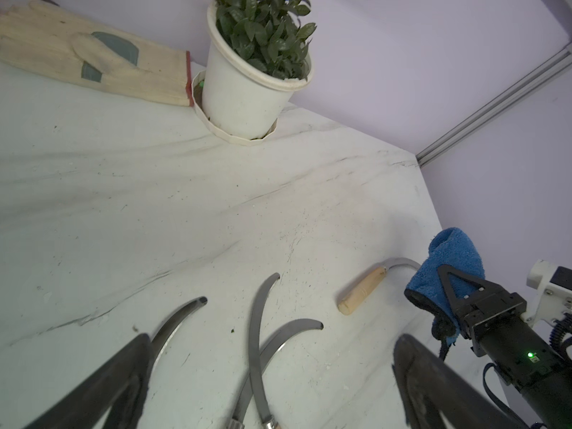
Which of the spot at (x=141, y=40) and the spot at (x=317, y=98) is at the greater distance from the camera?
The spot at (x=317, y=98)
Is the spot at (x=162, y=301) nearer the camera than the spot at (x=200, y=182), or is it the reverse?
The spot at (x=162, y=301)
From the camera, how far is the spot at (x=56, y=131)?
29.5 cm
